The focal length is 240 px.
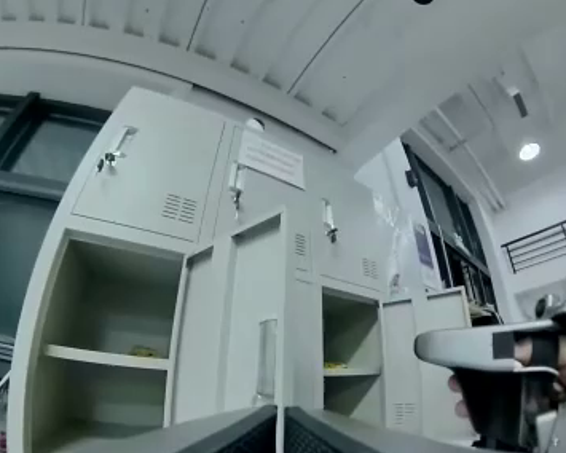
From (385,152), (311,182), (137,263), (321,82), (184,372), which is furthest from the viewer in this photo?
(385,152)

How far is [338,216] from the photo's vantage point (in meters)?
0.778

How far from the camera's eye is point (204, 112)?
698mm

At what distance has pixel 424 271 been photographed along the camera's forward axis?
6.012 ft

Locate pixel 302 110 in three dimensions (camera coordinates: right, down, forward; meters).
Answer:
(0.134, -0.834, 1.735)

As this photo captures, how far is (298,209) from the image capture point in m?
0.694

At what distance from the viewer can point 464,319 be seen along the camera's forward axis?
0.531m

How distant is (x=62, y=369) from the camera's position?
1.406 feet

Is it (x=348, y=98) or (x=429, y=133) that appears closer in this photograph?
(x=348, y=98)

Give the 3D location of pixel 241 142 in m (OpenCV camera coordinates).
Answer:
(-0.118, -0.245, 0.708)

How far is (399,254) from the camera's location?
1026 mm

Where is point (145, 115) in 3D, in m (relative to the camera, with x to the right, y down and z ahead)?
(-0.349, -0.305, 0.586)

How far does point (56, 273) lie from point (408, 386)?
2.888 ft

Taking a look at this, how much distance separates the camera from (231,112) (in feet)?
4.931

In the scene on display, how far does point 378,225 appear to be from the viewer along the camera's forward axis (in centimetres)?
89.5

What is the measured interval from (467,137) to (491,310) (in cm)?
376.6

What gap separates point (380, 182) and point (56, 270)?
2.235 meters

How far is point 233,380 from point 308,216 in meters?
0.514

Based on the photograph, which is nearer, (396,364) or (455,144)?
(396,364)

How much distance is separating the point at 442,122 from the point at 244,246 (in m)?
5.044

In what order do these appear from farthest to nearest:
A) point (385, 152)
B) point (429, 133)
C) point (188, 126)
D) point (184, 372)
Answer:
point (429, 133), point (385, 152), point (188, 126), point (184, 372)

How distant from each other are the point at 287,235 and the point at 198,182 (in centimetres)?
33.9
